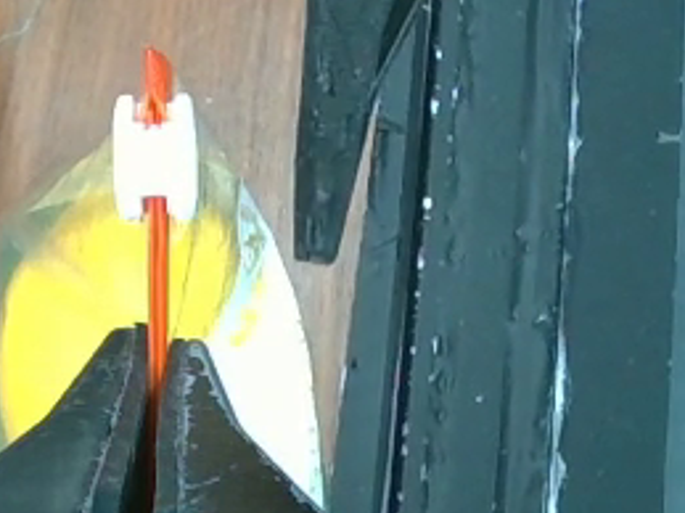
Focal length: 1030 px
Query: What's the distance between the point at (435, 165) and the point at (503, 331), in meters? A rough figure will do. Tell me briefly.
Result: From the point at (435, 165) to the point at (503, 331) it is 0.07 m.
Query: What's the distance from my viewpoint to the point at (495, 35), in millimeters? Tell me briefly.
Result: The camera is separated from the point at (495, 35) by 451 mm.
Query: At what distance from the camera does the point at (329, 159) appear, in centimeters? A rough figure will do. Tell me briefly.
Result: The camera sees the point at (329, 159) at a depth of 14 cm.
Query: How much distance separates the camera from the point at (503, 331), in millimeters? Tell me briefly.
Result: The point at (503, 331) is at a depth of 434 mm.
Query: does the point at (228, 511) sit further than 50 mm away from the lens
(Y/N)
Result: Y.
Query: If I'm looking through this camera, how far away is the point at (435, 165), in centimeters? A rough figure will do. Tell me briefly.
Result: From the lens, the point at (435, 165) is about 44 cm away.
